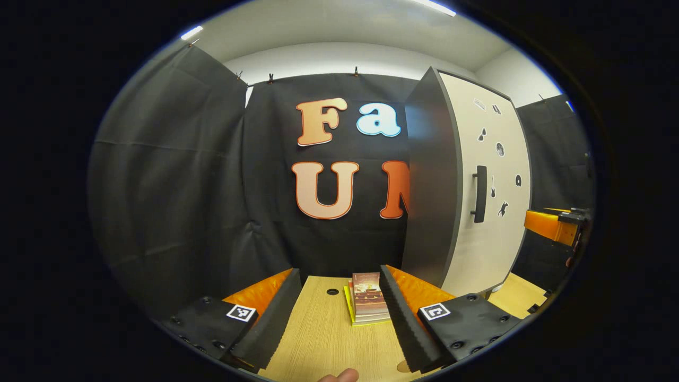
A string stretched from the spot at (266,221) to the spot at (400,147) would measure 32.3 inches.
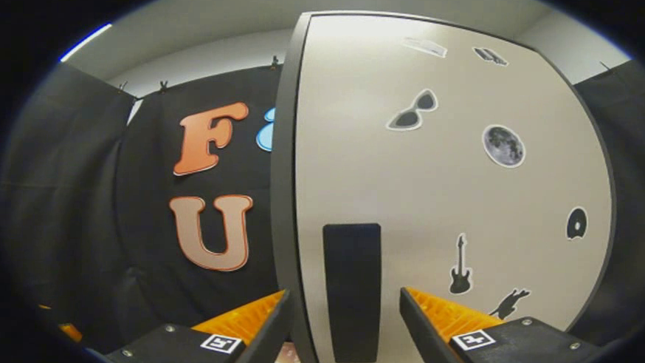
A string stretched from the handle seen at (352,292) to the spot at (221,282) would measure 29.2 inches.
